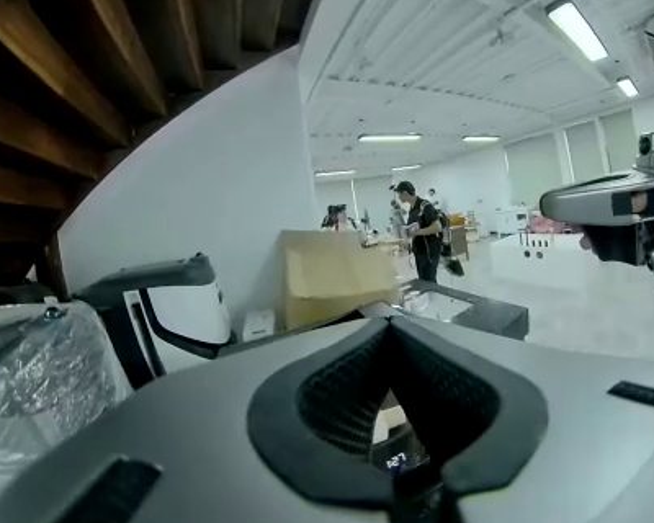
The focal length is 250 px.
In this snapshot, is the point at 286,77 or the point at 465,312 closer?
the point at 465,312

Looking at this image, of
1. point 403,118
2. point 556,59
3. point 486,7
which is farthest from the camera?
point 403,118

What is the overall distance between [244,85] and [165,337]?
5.003 feet

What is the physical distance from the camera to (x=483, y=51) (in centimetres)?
148.7

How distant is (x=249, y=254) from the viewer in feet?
5.471

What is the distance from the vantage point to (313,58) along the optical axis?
4.622 ft

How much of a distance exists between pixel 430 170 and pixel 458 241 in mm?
1968

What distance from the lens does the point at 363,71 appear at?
6.533 ft

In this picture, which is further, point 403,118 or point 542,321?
point 403,118

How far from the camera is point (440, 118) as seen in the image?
3.288 meters

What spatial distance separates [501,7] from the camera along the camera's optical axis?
0.762 metres

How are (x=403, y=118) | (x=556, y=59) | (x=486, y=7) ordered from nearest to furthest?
(x=486, y=7)
(x=556, y=59)
(x=403, y=118)

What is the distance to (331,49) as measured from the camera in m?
1.325

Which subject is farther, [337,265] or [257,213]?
[257,213]

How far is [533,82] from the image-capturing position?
6.312ft

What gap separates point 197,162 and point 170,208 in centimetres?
32.2

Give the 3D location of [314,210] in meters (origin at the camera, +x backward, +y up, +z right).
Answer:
(-1.794, 0.371, -0.096)

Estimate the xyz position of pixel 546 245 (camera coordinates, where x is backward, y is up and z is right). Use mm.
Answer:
(-2471, 50, 2838)

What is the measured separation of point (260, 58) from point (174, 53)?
0.662 m

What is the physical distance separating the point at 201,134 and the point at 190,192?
0.363m

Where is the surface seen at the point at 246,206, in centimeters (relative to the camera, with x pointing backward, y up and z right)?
(-160.1, 34.1, -53.8)

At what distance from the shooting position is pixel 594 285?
2058 mm

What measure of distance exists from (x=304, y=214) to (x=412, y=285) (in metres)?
0.981
